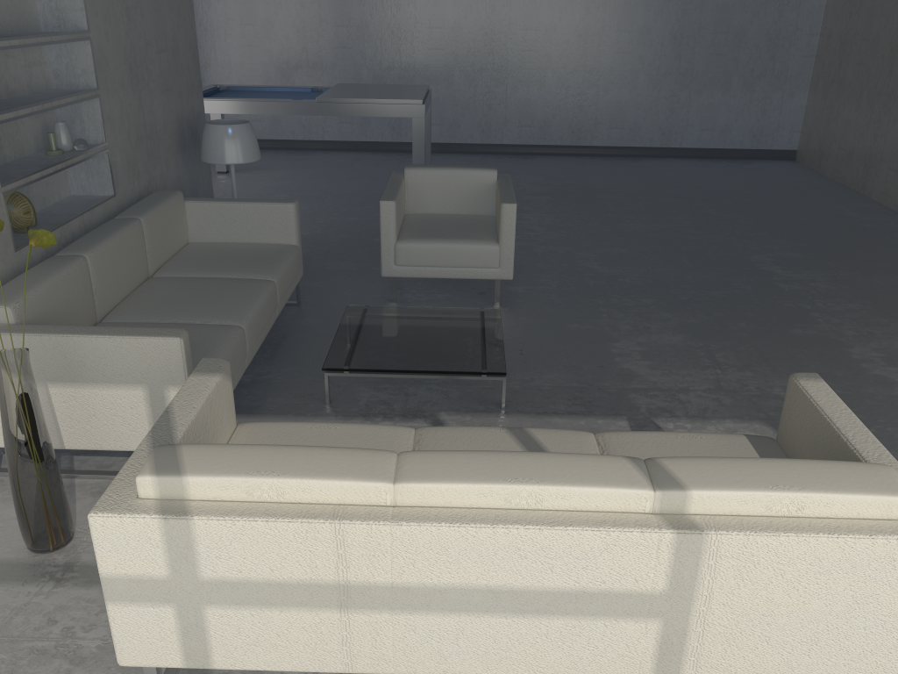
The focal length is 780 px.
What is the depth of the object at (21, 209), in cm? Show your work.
Edge pixels: (15, 191), (26, 232)
True size ≈ 17.8 cm
Apparent size = √((26 − 15)² + (232 − 191)²) = 42 px
Distance = focal length × true size ÷ apparent size = 780 × 17.8 ÷ 42 = 330.6 cm
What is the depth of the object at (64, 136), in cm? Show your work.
Edge pixels: (60, 121), (66, 151)
True size ≈ 14.3 cm
Apparent size = √((66 − 60)² + (151 − 121)²) = 31 px
Distance = focal length × true size ÷ apparent size = 780 × 14.3 ÷ 31 = 359.8 cm
